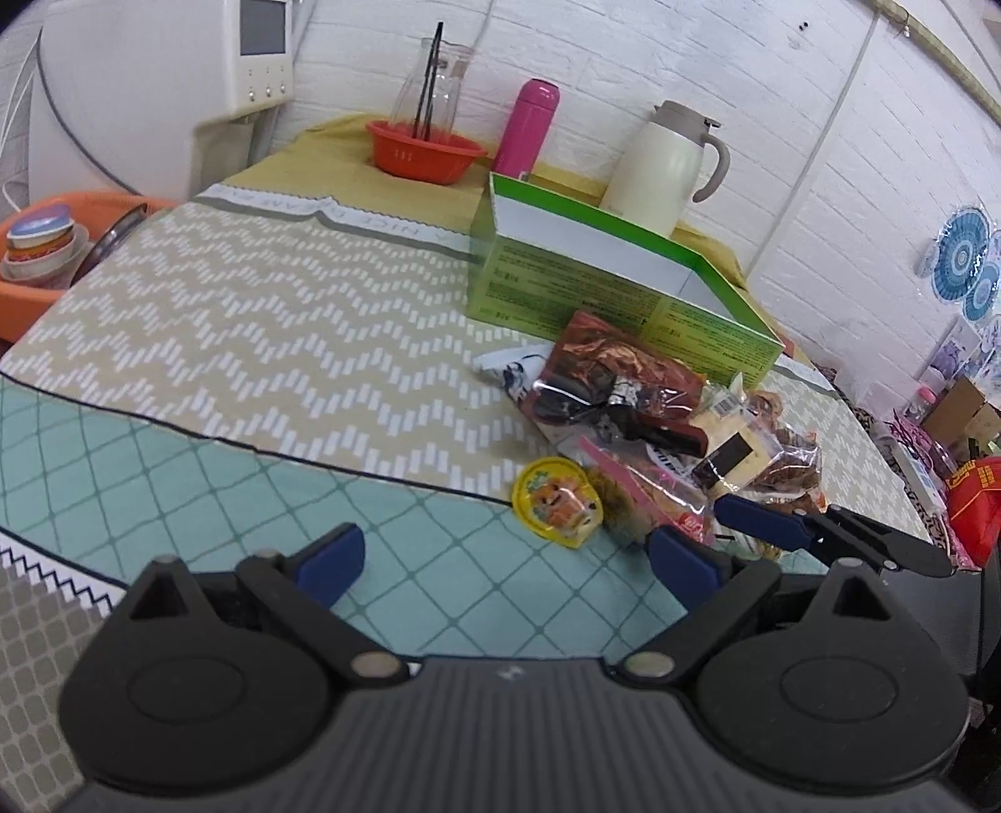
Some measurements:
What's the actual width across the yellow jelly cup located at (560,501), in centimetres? Close to 5 cm.
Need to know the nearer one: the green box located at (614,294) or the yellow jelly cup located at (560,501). The yellow jelly cup, it seems.
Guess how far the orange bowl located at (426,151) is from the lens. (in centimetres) I'd say 54 cm.
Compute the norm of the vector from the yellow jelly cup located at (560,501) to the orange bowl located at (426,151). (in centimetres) Close to 53 cm.
